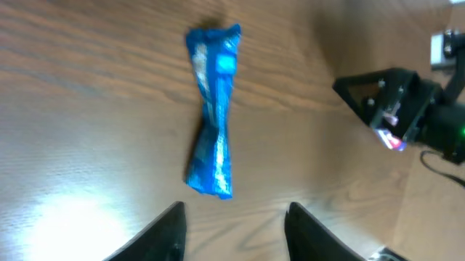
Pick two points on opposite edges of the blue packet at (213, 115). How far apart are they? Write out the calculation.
Actual size ≈ 18.8 cm
Edge pixels: (213, 29), (213, 194)
Size in pixels = 194 - 29 = 165 px
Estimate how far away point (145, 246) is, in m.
0.061
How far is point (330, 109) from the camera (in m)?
0.446
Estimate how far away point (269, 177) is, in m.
0.385
